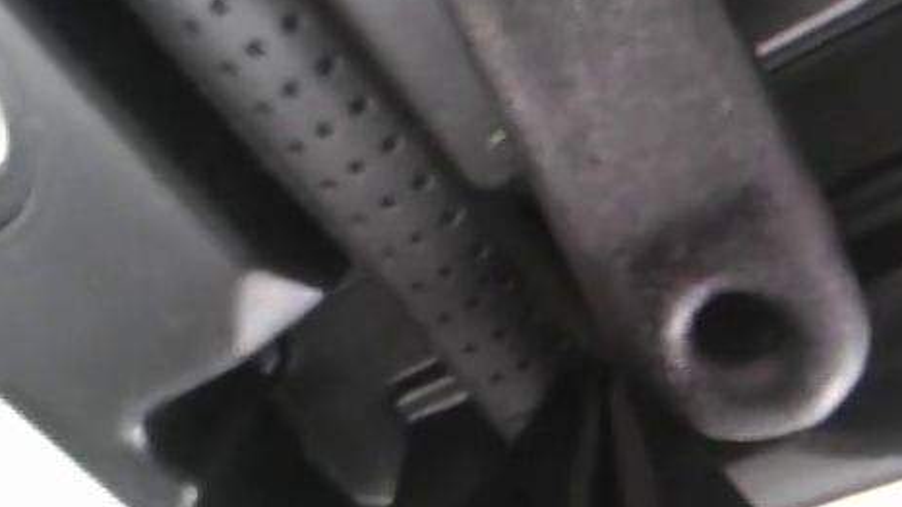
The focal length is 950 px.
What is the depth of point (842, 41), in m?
0.116
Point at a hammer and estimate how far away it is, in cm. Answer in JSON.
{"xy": [330, 157], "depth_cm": 11.2}
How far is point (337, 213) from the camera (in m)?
0.116
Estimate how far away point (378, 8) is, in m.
0.101
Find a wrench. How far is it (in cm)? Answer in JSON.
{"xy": [709, 235], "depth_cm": 9.3}
